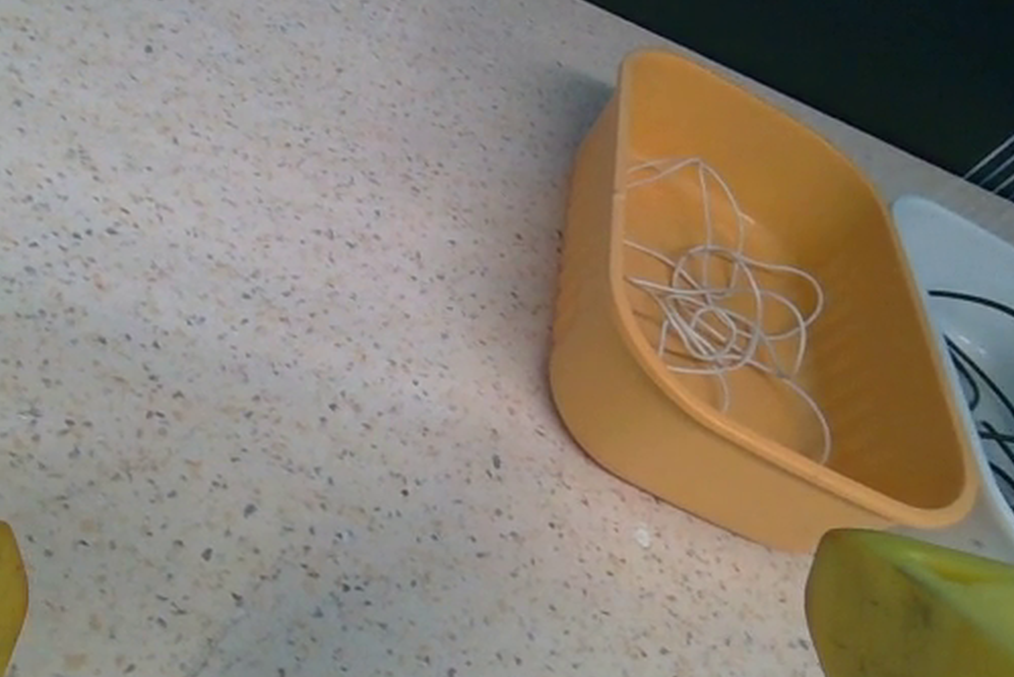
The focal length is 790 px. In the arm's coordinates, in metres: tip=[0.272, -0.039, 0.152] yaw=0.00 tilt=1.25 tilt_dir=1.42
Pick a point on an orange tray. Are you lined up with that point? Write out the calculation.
Orange tray: pixel (708, 472)
Where the gripper would land if lowered vertically: below the image
Offset right in the image ~ 0.159 m
Offset up in the image ~ 0.102 m
Image right, in the arm's axes = (cos(yaw), sin(yaw)) = (cos(0.00), sin(0.00)) = (1.000, 0.000)
Image up, in the arm's axes = (-sin(yaw), cos(yaw)) = (0.000, 1.000)
Move = offset right * image right + offset up * image up = 0.159 * (1.000, 0.000) + 0.102 * (0.000, 1.000) = (0.159, 0.102) m
Target = tip + move = (0.272, -0.039) + (0.159, 0.102) = (0.431, 0.063) m
Length of the move = sqrt(0.159**2 + 0.102**2) = 0.189 m
Lined up (within 0.02 m)? 0.189 >= 0.02, so no
